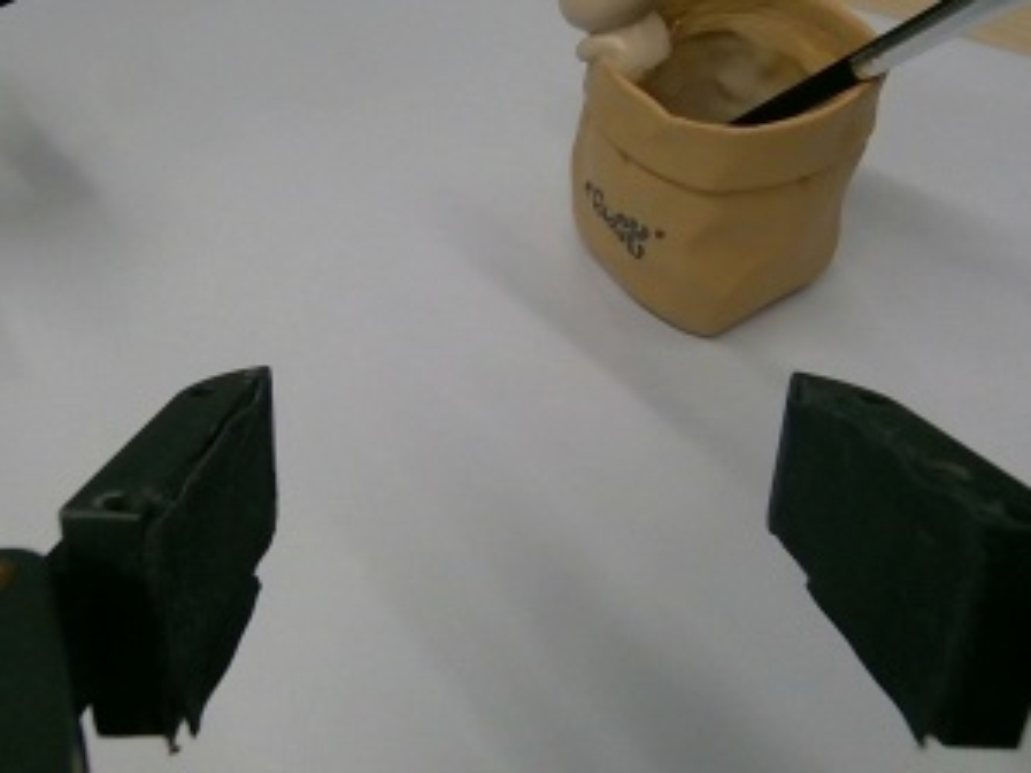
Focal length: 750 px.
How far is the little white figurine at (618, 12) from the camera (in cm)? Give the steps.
Physical span ≈ 2.4 cm
Opposite edges: (563, 12), (656, 12)
Apparent span = 656 − 563 = 93 px
Depth = focal length × physical span ÷ apparent span = 750 × 2.4 ÷ 93 = 19.4 cm
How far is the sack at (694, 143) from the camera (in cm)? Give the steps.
Physical span ≈ 7.2 cm
Opposite edges: (585, 108), (844, 192)
Apparent span = √((844 − 585)² + (192 − 108)²) = 272 px
Depth = focal length × physical span ÷ apparent span = 750 × 7.2 ÷ 272 = 19.9 cm
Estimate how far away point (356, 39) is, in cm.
38.4
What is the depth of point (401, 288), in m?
0.266
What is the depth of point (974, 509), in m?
0.067
